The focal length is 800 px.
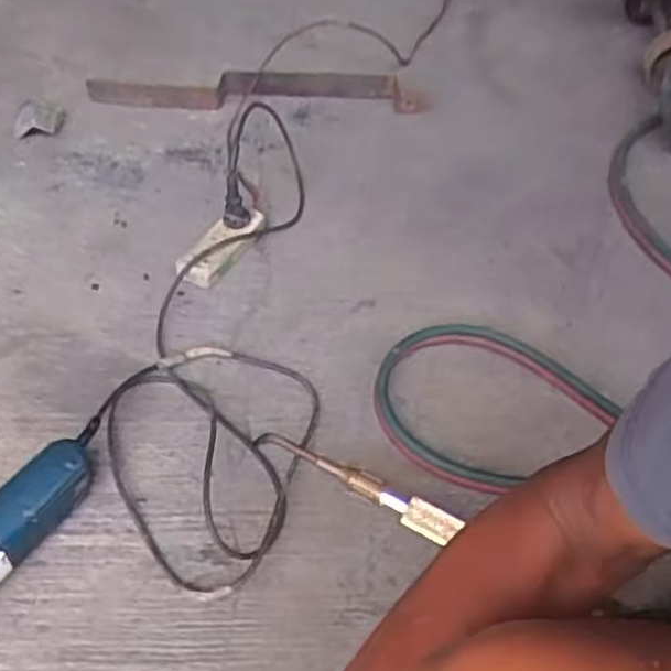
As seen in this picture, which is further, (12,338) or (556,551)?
(12,338)

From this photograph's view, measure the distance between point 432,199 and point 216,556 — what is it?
606mm

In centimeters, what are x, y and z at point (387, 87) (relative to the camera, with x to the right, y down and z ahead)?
(8.1, -38.6, 130.0)

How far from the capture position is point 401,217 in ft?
3.743

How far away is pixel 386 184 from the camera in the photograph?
3.905ft

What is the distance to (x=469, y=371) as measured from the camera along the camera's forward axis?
2.989 feet

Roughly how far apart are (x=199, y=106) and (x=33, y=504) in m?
0.788

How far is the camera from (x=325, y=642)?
68.6 cm

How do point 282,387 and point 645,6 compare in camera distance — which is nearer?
point 282,387

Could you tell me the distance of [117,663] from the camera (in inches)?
26.31

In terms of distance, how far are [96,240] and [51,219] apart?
3.19 inches

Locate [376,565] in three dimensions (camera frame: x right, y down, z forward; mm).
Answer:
(39, 222, 749)

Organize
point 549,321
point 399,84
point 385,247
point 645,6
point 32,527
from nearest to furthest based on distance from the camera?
1. point 32,527
2. point 549,321
3. point 385,247
4. point 399,84
5. point 645,6

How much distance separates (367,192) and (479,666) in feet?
3.146

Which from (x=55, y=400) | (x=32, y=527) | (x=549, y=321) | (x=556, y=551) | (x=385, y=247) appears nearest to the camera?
(x=556, y=551)

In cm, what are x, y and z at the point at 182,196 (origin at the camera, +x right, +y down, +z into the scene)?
(-21.3, -19.0, 113.0)

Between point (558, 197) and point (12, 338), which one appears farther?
point (558, 197)

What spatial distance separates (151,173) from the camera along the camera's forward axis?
3.819 feet

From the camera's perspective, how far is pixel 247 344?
0.935 meters

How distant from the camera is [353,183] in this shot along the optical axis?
1185mm

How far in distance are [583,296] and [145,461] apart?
57.6 centimetres

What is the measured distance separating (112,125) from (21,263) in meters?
0.325

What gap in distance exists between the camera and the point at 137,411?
86.2 centimetres
